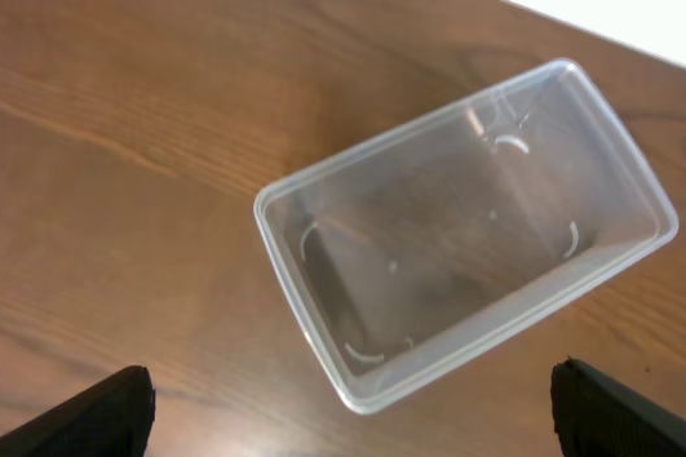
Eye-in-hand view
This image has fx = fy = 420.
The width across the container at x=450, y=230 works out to 7 inches.
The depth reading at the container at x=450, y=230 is 17 inches.
